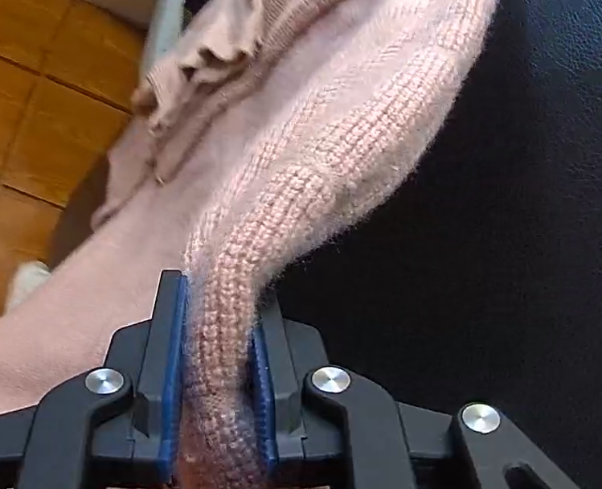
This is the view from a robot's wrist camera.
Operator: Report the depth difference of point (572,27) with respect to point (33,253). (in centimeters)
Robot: Approximately -90.4 cm.
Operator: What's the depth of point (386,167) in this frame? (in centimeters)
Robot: Approximately 14.0 cm.
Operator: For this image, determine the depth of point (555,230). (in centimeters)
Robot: Approximately 15.4 cm.
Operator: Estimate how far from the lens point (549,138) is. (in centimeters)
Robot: Approximately 16.4 cm.
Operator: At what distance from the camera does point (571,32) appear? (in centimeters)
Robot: Approximately 16.4 cm.
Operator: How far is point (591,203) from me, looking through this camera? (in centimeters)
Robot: Approximately 14.7 cm.
